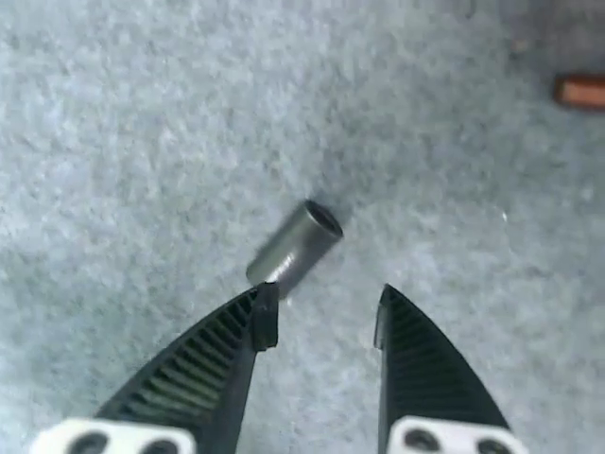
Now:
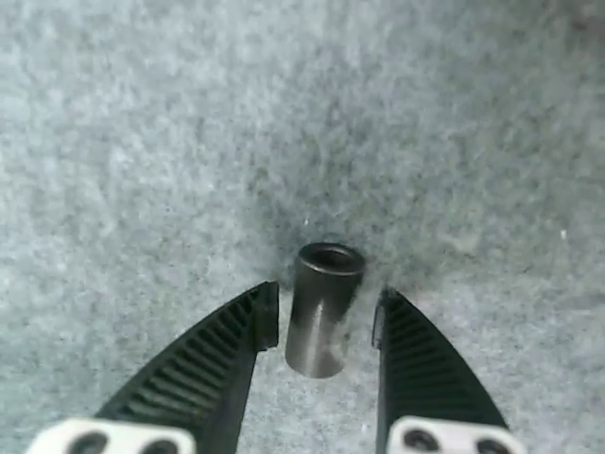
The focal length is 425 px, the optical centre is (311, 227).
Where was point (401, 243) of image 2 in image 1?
[379, 217]
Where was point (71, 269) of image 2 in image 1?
[119, 224]
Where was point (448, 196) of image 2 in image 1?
[417, 181]
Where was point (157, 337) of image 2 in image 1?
[181, 287]
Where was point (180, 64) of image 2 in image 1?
[220, 70]
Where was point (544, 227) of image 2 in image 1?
[490, 211]
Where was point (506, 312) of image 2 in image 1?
[462, 281]
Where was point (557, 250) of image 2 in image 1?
[501, 230]
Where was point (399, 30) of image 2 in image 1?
[382, 54]
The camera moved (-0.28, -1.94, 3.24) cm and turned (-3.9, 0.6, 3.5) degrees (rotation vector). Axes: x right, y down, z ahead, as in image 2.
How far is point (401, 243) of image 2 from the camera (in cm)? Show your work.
Same point in image 1: (379, 217)
Lens distortion: small
Without the rotation = (379, 217) rotated by (3.9, -0.6, -3.5) degrees = (373, 184)
Disparity in y = 184 - 243 = -59 px
Pixels from centre = 184 - 227 = -43 px
Depth = (focal length * move down - pixels from centre * move ahead) / disparity = (425 * (-1.94) - (-43) * 3.24) / (-59) = (-824.5 - (-139.32)) / (-59) = -685.18 / (-59) = 11.6 cm
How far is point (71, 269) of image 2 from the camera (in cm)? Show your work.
Same point in image 1: (119, 224)
Lens distortion: small
Without the rotation = (119, 224) rotated by (3.9, -0.6, -3.5) degrees = (113, 207)
Disparity in y = 207 - 269 = -62 px
Pixels from centre = 207 - 227 = -20 px
Depth = (focal length * move down - pixels from centre * move ahead) / disparity = (425 * (-1.94) - (-20) * 3.24) / (-62) = (-824.5 - (-64.8)) / (-62) = -759.7 / (-62) = 12.3 cm
